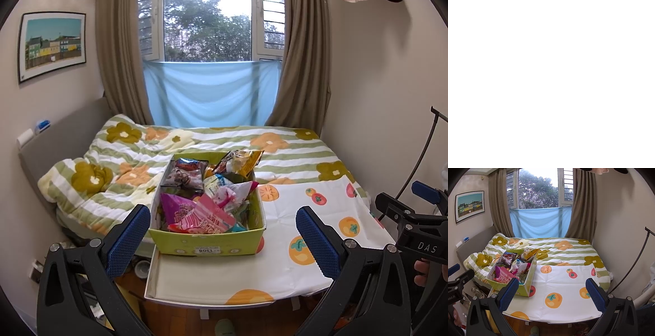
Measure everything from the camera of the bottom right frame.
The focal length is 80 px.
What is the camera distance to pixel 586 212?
120.9 centimetres

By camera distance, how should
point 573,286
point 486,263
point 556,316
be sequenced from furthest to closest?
point 486,263
point 573,286
point 556,316

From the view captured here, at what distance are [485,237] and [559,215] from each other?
58.36 inches

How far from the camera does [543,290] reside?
0.402 metres

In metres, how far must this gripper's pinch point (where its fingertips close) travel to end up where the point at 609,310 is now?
0.100

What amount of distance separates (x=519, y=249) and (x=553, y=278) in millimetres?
317

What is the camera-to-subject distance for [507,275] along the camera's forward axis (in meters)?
0.338

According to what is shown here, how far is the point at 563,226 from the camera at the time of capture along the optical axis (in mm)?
1521

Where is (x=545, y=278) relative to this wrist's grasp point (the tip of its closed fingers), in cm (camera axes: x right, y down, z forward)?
(-4.0, 10.2, 34.4)

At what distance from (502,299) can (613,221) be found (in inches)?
47.45

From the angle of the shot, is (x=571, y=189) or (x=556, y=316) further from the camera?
(x=571, y=189)

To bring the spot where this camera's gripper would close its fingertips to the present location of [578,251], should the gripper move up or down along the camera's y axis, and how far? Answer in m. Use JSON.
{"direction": "up", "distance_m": 0.099}

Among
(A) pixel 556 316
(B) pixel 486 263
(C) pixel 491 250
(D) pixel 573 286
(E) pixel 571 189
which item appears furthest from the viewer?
(E) pixel 571 189

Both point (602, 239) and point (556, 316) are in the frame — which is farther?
point (602, 239)

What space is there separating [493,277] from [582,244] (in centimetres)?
121.5

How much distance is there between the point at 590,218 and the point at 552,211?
74.5 cm

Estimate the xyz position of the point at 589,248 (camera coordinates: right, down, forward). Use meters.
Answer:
(0.563, -0.116, 1.065)

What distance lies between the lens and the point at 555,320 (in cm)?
25.7

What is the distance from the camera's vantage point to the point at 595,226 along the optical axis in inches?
50.00

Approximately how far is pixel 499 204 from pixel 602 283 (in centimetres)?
206.4

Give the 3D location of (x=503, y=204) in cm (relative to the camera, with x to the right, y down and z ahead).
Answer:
(-95.8, -103.9, 113.5)

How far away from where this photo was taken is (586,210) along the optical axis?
117.0 cm

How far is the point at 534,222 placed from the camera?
58.40 inches

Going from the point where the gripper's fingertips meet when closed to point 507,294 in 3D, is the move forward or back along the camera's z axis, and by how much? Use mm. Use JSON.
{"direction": "back", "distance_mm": 52}

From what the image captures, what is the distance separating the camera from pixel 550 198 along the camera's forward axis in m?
1.303

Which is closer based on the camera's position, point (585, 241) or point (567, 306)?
point (567, 306)

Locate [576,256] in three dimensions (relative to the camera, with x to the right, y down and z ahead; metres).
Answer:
(0.311, 0.003, 0.938)
